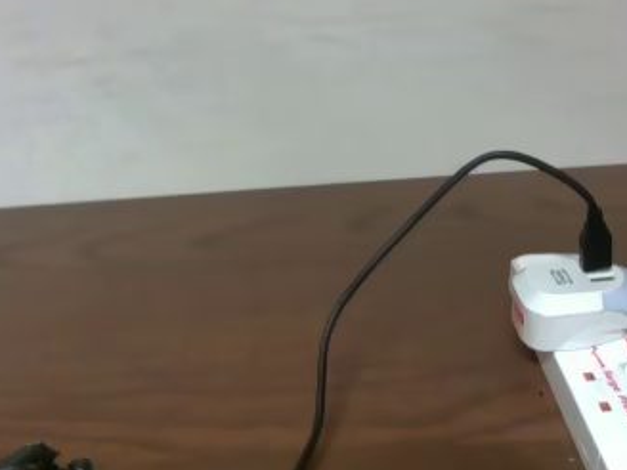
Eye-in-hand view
d(the spot at pixel (85, 67), the spot at pixel (478, 79)) (mm): 366
the socket at (620, 407) z-depth (mm): 291
depth at the spot at pixel (12, 119) (mm): 622
Euclidean the spot at pixel (318, 222)–the socket at (620, 407) (mm): 320
estimated 3D distance, the spot at pixel (184, 264) to the spot at pixel (429, 325) (mm): 216
distance from the spot at pixel (12, 119) to the spot at pixel (343, 226) (mm): 340
